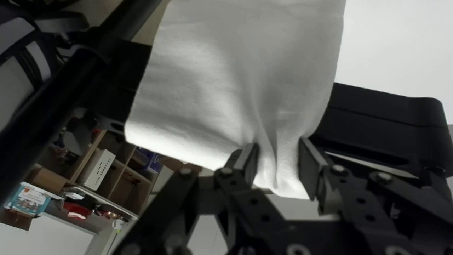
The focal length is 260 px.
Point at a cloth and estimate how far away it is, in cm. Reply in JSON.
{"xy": [227, 70], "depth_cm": 17.8}
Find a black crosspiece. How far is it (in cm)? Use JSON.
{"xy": [389, 120], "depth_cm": 17.2}
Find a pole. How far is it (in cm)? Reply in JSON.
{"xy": [59, 83], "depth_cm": 19.6}
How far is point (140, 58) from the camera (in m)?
0.215
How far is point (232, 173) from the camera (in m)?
0.124
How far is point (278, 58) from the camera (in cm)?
18.1
